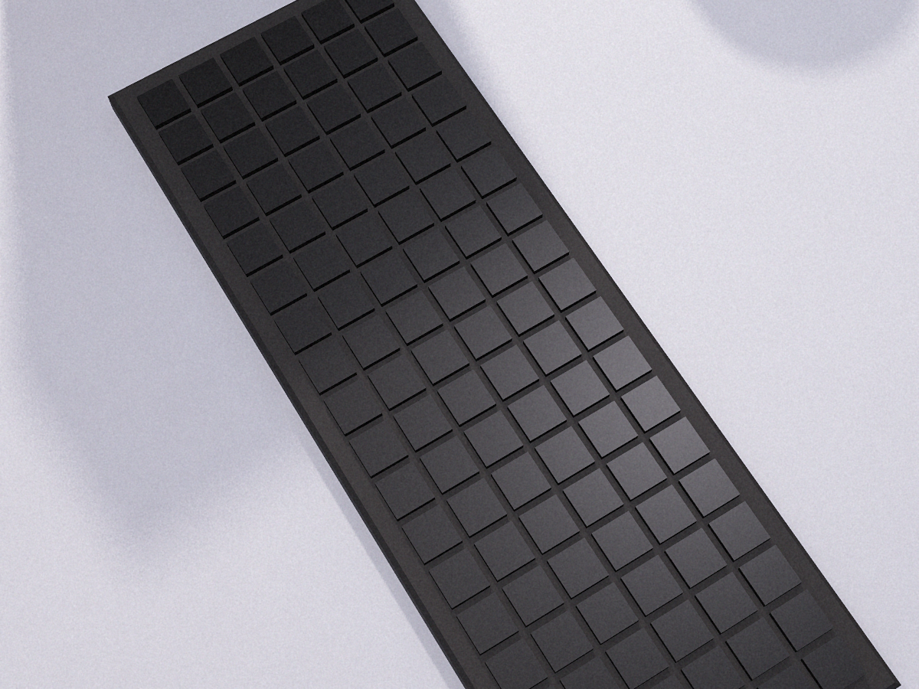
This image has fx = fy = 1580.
range to the keyboard near x=479, y=369 (centimetres)	59.4
range to point x=442, y=556 (centimetres)	56.8
range to point x=889, y=78 (centimetres)	65.6
range to point x=830, y=374 (centimetres)	60.8
range to point x=364, y=93 (centimetres)	63.5
range to point x=253, y=336 (centimetres)	60.4
